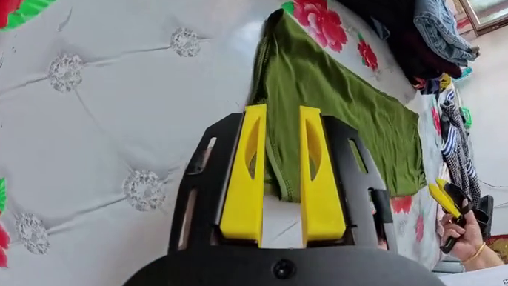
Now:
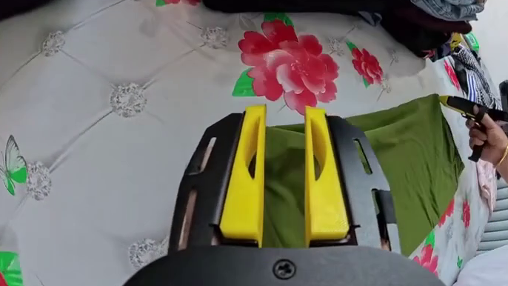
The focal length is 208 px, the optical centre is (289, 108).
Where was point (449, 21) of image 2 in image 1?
[442, 59]
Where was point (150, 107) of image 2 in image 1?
out of view
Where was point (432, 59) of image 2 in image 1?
[422, 92]
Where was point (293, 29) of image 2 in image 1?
[326, 2]
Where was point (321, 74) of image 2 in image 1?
[334, 34]
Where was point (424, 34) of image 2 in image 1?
[419, 61]
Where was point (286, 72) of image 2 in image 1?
[314, 18]
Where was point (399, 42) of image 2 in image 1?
[398, 63]
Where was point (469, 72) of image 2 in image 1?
[452, 126]
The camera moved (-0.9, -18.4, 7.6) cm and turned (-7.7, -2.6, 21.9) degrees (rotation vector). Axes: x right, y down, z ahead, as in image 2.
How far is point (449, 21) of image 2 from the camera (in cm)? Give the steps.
Match in image 1: (442, 59)
Lens distortion: too large to triangulate
Depth by eye ≈ 43.9 cm
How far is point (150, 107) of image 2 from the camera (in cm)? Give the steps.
Match in image 1: out of view, so can't triangulate
Depth by eye ≈ 18.0 cm
